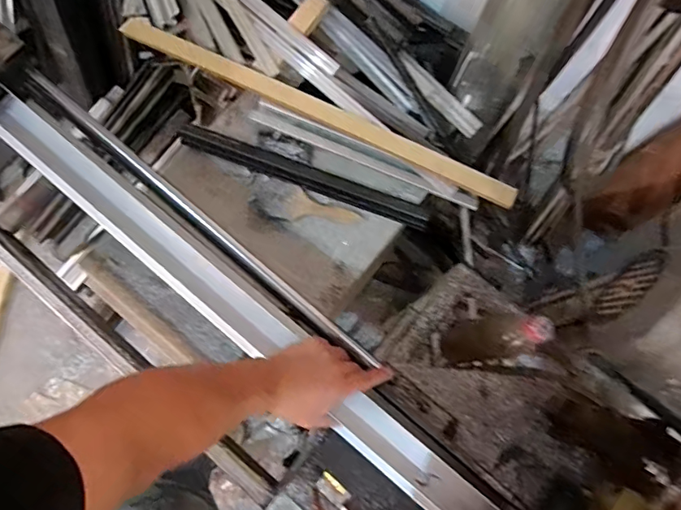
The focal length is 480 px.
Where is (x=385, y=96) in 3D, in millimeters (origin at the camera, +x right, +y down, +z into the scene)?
(92, -327, 979)

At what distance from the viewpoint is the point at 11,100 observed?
0.73 meters

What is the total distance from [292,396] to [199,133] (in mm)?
533

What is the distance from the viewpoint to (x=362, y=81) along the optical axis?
96.9cm

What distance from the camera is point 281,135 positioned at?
86.3 centimetres

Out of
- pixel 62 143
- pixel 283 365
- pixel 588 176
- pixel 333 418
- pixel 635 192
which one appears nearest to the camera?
pixel 283 365

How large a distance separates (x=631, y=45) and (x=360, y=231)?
55.7 centimetres

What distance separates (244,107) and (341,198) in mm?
250

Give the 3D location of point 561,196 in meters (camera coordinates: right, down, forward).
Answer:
(0.546, -0.144, 1.191)

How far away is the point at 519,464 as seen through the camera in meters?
0.67

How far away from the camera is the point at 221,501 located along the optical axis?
4.058 ft

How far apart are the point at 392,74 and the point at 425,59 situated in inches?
6.55

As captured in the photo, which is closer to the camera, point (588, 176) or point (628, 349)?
point (628, 349)

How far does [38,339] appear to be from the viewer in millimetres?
1300

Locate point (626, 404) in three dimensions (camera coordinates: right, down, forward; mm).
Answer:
(464, 243, 795)

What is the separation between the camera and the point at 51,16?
1.21 meters

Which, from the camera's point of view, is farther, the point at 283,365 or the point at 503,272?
the point at 503,272

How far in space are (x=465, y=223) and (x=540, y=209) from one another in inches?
13.52

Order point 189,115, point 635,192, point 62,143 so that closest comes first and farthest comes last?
point 62,143, point 635,192, point 189,115

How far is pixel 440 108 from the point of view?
967 mm

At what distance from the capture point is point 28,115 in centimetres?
75.8

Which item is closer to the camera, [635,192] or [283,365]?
[283,365]

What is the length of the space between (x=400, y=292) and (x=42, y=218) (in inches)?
40.16
